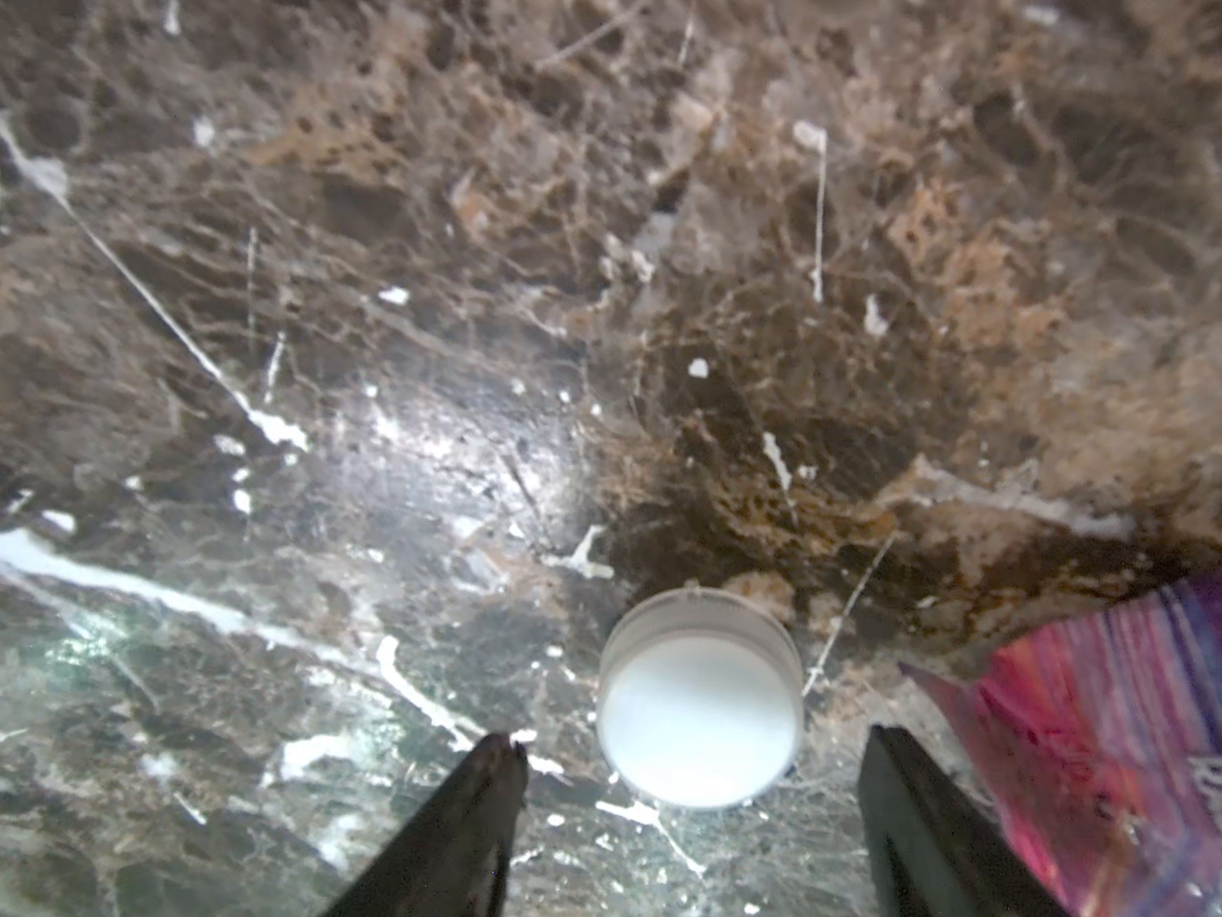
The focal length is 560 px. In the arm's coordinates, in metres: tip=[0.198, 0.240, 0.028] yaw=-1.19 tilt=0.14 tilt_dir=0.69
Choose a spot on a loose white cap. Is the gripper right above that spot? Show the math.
Loose white cap: pixel (698, 706)
Where the gripper would land: (701, 714)
Offset right in the picture ~ 0.000 m
Offset up in the picture ~ 0.002 m
Picture right, in the arm's axes = (cos(yaw), sin(yaw)) = (cos(-1.19), sin(-1.19)) = (0.372, -0.928)
Picture up, in the arm's axes = (-sin(yaw), cos(yaw)) = (0.928, 0.372)
Move = offset right * picture right + offset up * picture up = 0.000 * (0.372, -0.928) + 0.002 * (0.928, 0.372) = (0.002, 0.001) m
Goal = tip + move = (0.198, 0.240) + (0.002, 0.001) = (0.200, 0.241) m
Length of the move = sqrt(0.002**2 + 0.001**2) = 0.002 m
Lined up (within 0.02 m)? 0.002 < 0.02, so yes
